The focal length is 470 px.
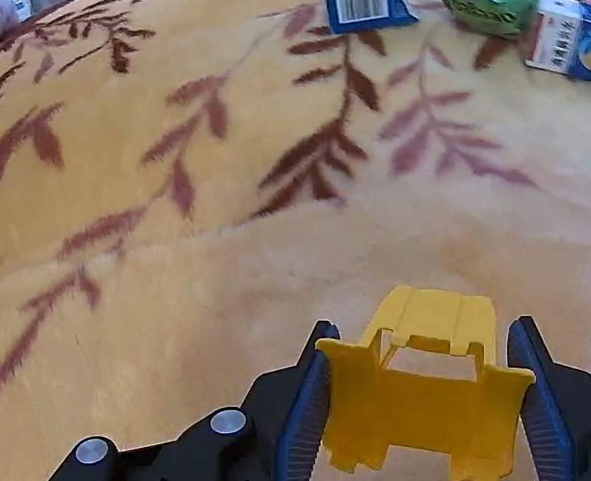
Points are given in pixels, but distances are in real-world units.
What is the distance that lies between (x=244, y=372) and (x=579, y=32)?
0.988 ft

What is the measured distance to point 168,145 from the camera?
0.299 metres

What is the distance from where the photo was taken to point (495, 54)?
315 millimetres

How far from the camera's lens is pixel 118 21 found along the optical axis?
0.440 metres

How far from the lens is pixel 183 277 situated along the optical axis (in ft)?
0.725

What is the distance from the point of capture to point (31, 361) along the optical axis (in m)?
0.202

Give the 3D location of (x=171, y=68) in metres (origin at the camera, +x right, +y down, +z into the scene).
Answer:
(-0.104, -0.130, 0.350)

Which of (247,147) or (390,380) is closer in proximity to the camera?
(390,380)

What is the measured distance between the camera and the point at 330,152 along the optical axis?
10.75 inches

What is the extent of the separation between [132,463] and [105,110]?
1.002 ft

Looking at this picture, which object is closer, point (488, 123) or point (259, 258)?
point (259, 258)

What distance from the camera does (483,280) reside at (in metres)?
0.184

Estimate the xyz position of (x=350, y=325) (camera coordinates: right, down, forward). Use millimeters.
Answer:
(21, 34, 186)

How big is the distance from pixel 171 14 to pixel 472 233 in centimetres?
37.6

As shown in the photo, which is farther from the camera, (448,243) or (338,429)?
(448,243)

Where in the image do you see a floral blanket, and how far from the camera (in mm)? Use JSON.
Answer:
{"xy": [208, 258], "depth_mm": 225}

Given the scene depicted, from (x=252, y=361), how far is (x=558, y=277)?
0.131 metres

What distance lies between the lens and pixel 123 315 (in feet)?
0.695
